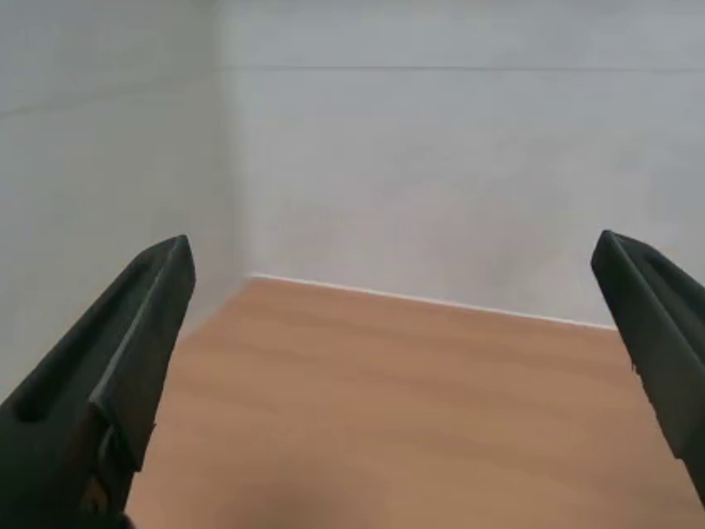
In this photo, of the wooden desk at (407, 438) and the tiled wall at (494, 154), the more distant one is the tiled wall.
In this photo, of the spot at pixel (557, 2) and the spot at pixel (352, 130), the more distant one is the spot at pixel (352, 130).
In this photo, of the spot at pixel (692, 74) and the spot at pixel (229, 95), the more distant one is the spot at pixel (229, 95).
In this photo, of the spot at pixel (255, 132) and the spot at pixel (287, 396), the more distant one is the spot at pixel (255, 132).
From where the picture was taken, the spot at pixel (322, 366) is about eighty-one centimetres away.
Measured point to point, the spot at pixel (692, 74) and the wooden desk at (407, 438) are sixty centimetres apart.
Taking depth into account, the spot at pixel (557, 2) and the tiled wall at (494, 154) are twenty-two centimetres apart.
